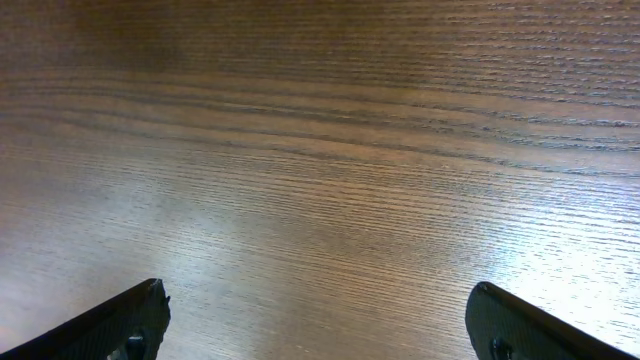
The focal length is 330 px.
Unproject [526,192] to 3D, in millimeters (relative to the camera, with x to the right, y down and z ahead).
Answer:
(93, 6, 143)

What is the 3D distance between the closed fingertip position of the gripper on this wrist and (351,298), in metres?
0.108

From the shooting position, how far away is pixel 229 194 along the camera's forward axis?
0.637 feet

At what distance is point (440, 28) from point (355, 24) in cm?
3.5

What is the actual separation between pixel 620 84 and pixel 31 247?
40.9cm

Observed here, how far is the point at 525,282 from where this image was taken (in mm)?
158

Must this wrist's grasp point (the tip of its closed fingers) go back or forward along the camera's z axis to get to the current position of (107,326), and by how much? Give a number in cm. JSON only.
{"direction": "back", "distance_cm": 2.6}

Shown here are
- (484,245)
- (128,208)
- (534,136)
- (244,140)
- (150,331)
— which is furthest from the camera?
(128,208)

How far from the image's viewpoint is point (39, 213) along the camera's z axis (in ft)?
0.855

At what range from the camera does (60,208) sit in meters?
0.250

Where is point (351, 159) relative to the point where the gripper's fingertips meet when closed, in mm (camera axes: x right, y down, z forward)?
(17, -45, 68)

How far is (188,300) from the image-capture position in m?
0.241

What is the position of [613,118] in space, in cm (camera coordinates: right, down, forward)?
(11.5, -2.3, 12.4)

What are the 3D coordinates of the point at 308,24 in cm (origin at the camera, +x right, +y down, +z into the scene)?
(-0.4, -7.0, 14.7)

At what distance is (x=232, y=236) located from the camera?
205mm

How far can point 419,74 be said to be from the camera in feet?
0.460

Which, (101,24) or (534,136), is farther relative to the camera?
(101,24)

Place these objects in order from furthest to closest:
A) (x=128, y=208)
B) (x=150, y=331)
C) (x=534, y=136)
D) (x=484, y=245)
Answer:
(x=128, y=208), (x=484, y=245), (x=534, y=136), (x=150, y=331)

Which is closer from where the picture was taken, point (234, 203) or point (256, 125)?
point (256, 125)

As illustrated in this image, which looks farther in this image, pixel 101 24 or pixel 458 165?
pixel 101 24

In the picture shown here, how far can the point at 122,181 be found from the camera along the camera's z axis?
0.218 m

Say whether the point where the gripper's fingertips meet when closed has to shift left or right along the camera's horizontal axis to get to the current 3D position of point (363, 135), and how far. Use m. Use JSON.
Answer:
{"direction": "right", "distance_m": 0.023}

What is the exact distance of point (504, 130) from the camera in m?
0.137

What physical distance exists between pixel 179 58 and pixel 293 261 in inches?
5.17

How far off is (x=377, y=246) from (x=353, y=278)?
0.027 metres

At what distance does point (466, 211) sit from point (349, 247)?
64mm

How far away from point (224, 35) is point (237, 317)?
0.604 ft
